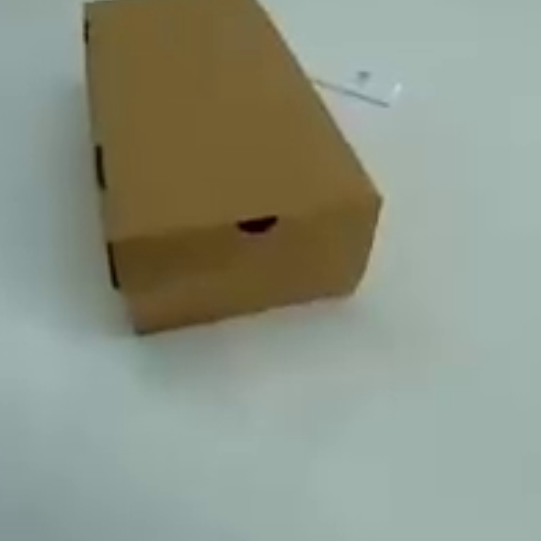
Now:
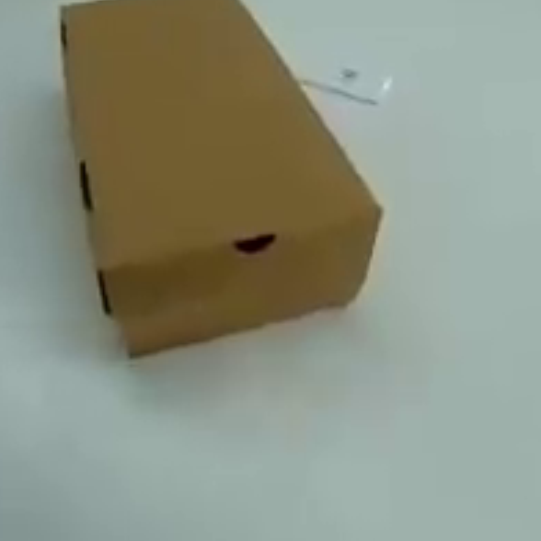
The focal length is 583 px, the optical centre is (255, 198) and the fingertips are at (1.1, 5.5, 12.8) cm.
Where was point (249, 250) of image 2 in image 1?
[252, 230]
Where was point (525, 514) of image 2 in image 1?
[521, 509]
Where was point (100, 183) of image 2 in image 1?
[114, 164]
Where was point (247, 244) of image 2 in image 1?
[250, 224]
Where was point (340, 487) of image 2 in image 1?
[336, 470]
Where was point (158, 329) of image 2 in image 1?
[164, 306]
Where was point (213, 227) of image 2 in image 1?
[220, 209]
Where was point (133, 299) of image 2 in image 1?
[141, 273]
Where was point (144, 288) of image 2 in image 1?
[151, 261]
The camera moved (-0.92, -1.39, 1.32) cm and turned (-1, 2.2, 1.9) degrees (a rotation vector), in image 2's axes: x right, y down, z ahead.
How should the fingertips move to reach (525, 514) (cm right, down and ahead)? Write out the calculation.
Match in image 1: (521, 509)
Lens distortion: too large to triangulate
Depth by eye ≈ 27.9 cm
Right of the camera ≈ 15.9 cm
Down from the camera ≈ 18.6 cm
Offset = (right, down, depth) − fingertips = (15.9, 18.6, 27.9) − (1.1, 5.5, 12.8) = (14.8, 13.1, 15.1) cm
Between the fingers? no
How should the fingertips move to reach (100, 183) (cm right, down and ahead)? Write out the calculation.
Match in image 1: (114, 164)
Lens distortion: small
With the camera's turn undone = (114, 164) rotated by (1, -2.2, -1.9) degrees = (89, 159)
Shift in y = 159 − 183 = -24 px
Pixels from centre = 159 − 198 = -39 px
Depth = (focal length × move down − pixels from centre × move ahead) ÷ shift = (583 × (-1.39) − (-39) × 1.32) ÷ (-24) = (-810.37 − (-51.48)) ÷ (-24) = -758.89 ÷ (-24) = 31.6 cm
Right of the camera ≈ -8.6 cm
Down from the camera ≈ -0.8 cm
Offset = (right, down, depth) − fingertips = (-8.6, -0.8, 31.6) − (1.1, 5.5, 12.8) = (-9.7, -6.3, 18.8) cm
Between the fingers? no
